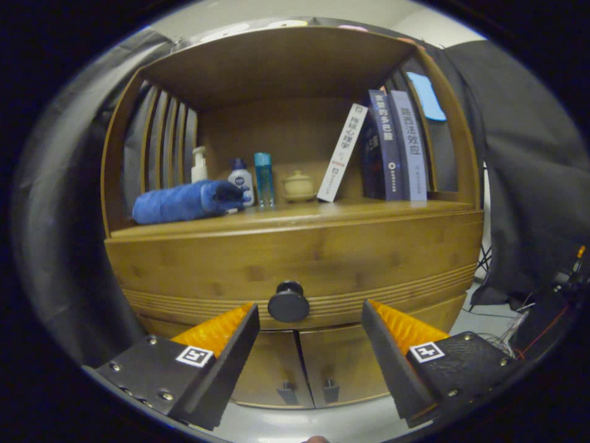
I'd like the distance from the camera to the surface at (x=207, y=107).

47.8 centimeters.

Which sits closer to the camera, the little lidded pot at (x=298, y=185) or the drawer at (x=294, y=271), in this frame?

The drawer.

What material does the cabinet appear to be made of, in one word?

Wood

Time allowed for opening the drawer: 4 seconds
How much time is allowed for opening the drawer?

The time allowed is 4 seconds.

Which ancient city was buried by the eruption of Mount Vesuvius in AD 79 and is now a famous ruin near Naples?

Pompeii

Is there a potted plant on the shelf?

No, there isn't.

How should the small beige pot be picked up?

Grip it gently around the body and keep it upright so the lid doesn't fall off.

